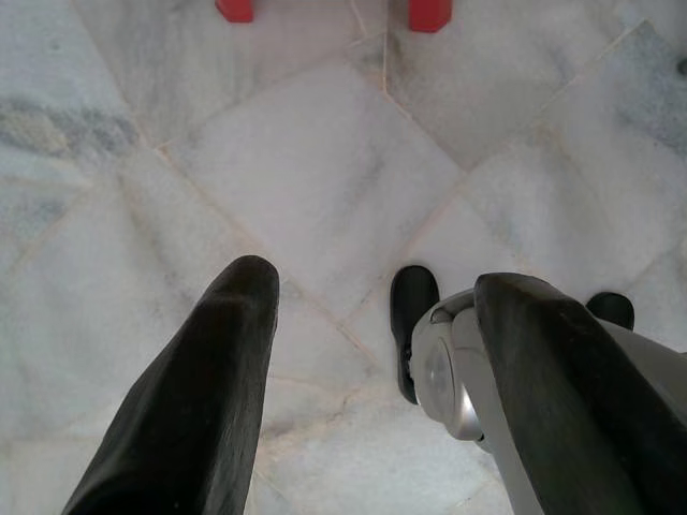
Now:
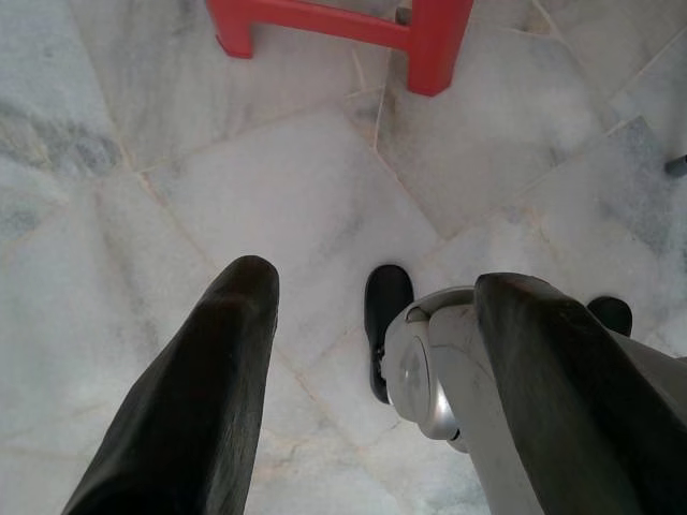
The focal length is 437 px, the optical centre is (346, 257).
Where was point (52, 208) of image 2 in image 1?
[76, 195]
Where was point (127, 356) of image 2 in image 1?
[167, 331]
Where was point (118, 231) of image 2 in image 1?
[144, 208]
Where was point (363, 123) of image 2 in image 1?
[370, 69]
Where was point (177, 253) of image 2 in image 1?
[204, 221]
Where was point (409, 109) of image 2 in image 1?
[413, 49]
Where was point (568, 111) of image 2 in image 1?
[571, 27]
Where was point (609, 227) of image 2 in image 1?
[629, 137]
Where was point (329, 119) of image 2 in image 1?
[335, 69]
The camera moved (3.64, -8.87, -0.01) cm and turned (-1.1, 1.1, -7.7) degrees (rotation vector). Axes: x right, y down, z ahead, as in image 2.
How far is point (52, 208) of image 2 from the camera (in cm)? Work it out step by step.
Same point in image 1: (76, 195)
Lens distortion: small
Corrected for the turn = (76, 195) rotated by (1.1, -1.1, 7.7) degrees = (75, 149)
Disparity in y = 149 - 208 = -59 px
Pixels from centre = 149 - 257 = -108 px
Depth = (focal length * move down - pixels from centre * move ahead) / disparity = (437 * (-8.87) - (-108) * (-0.01)) / (-59) = (-3876.19 - 1.08) / (-59) = -3877.27 / (-59) = 65.7 cm
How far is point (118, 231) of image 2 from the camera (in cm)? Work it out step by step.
Same point in image 1: (144, 208)
Lens distortion: small
Corrected for the turn = (144, 208) rotated by (1.1, -1.1, 7.7) degrees = (142, 171)
Disparity in y = 171 - 231 = -60 px
Pixels from centre = 171 - 257 = -86 px
Depth = (focal length * move down - pixels from centre * move ahead) / disparity = (437 * (-8.87) - (-86) * (-0.01)) / (-60) = (-3876.19 - 0.86) / (-60) = -3877.05 / (-60) = 64.6 cm
